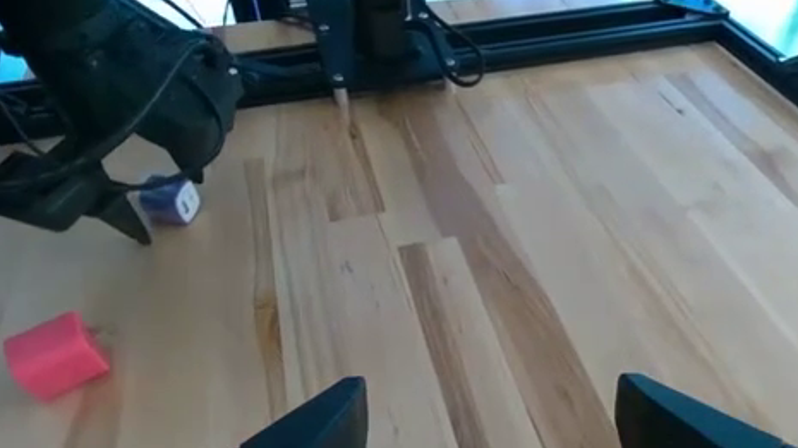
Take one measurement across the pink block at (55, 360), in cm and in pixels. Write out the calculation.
Physical size ≈ 4.3 cm
Edge pixels: (40, 325), (70, 392)
Size in pixels = √((70 − 40)² + (392 − 325)²) = 73 px
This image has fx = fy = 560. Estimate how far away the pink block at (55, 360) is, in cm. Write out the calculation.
Depth = focal length × physical size / size in pixels = 560 × 4.3 / 73 = 33.0 cm
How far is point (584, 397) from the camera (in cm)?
32.8
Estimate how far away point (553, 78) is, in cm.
56.4
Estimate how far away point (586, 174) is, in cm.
46.6
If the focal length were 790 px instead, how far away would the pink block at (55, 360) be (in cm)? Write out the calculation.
Depth = focal length × physical size / size in pixels = 790 × 4.3 / 73 = 46.5 cm
